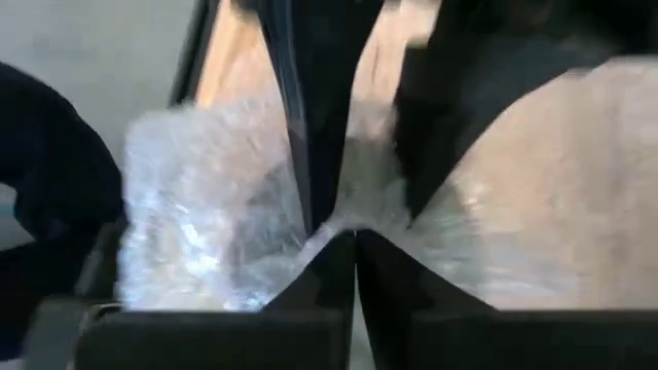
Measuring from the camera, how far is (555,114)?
244mm

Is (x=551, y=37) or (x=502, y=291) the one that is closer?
(x=551, y=37)

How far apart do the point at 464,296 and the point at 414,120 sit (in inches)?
2.73

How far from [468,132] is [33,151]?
57.1cm

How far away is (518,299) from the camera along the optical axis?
0.205 metres

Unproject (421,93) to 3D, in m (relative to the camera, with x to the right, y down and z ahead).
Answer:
(0.032, -0.032, 0.114)

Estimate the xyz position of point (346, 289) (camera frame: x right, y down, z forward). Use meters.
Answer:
(0.004, 0.020, 0.065)

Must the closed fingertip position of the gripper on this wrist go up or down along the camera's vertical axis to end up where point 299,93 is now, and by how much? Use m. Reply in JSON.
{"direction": "up", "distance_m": 0.041}

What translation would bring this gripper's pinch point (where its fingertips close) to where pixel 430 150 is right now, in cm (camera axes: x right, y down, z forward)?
(2.2, -3.0, -0.2)

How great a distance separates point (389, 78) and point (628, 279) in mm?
204

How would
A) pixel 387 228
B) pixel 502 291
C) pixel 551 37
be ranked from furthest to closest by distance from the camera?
pixel 502 291 > pixel 387 228 > pixel 551 37

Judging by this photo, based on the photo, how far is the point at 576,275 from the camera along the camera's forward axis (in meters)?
0.208

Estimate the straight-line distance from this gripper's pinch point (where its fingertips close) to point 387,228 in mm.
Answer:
15

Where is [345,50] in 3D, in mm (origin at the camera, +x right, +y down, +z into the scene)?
(4, -31, 77)

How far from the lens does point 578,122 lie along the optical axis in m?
0.242

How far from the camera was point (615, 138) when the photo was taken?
0.238m

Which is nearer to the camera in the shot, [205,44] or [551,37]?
[551,37]

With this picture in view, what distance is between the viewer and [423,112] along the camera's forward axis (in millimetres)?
113

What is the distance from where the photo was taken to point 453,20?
10.1 cm

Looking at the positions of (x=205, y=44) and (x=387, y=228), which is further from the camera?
(x=205, y=44)

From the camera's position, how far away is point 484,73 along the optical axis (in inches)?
3.63

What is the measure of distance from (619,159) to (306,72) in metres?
0.261

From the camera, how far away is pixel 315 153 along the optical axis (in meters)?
0.090

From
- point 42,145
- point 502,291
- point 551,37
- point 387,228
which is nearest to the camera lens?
point 551,37

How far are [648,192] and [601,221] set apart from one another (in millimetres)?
42

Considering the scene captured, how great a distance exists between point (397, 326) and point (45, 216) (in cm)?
60.2

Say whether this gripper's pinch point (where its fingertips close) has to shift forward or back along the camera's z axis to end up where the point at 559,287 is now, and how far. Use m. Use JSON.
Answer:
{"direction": "forward", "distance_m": 0.098}
